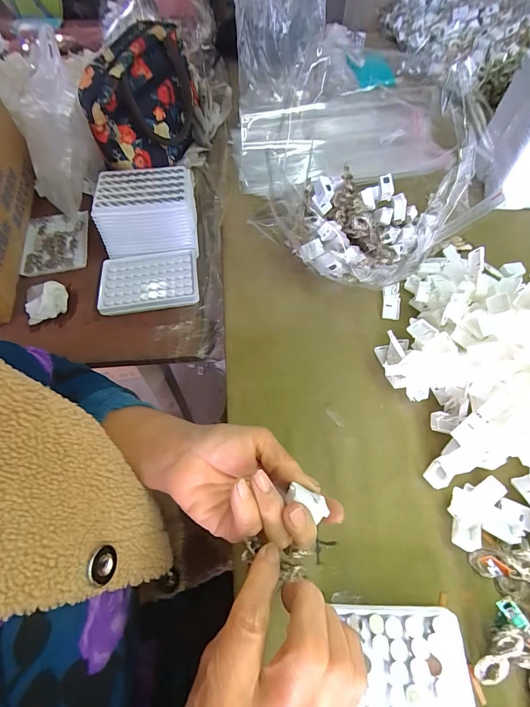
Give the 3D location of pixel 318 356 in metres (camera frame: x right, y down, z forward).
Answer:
(0.060, 0.004, 0.386)

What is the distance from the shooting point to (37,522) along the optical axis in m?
0.214

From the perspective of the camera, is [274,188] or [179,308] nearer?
[179,308]

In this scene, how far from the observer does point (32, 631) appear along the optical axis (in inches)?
8.09

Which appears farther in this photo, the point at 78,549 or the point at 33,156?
the point at 33,156

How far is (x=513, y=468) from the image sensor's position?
0.320 metres

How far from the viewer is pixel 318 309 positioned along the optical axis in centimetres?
42.7

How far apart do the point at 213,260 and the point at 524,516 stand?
0.449 meters

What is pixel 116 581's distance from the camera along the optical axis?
9.66 inches

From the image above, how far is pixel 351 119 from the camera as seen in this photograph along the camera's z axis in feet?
1.997

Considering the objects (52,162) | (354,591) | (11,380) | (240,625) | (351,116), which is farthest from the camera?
(351,116)

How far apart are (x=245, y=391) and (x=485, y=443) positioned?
227mm

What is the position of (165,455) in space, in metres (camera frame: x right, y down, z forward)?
(-0.078, 0.080, 0.272)

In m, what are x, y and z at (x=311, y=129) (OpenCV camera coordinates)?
(0.080, -0.387, 0.602)

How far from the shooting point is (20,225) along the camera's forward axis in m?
0.526

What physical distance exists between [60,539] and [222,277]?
345mm

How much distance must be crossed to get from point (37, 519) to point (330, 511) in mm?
183

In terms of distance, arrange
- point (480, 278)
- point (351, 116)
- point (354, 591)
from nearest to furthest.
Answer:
point (354, 591) < point (480, 278) < point (351, 116)

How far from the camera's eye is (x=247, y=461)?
10.26 inches

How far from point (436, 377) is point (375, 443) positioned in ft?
0.288

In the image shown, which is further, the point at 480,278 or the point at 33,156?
the point at 33,156

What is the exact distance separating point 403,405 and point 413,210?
280 mm

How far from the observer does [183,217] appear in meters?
0.469
